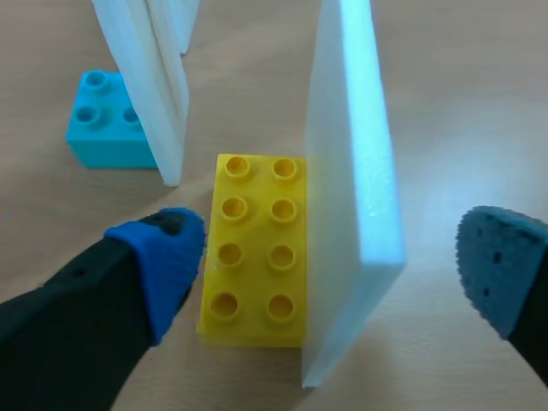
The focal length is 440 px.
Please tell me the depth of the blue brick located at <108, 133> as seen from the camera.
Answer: Around 155 mm.
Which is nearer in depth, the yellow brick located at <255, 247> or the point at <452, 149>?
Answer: The yellow brick located at <255, 247>.
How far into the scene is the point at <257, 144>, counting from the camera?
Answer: Around 176 mm.
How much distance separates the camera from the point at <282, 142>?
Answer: Around 177 mm.
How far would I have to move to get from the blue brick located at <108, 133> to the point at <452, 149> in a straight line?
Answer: Around 134 mm.
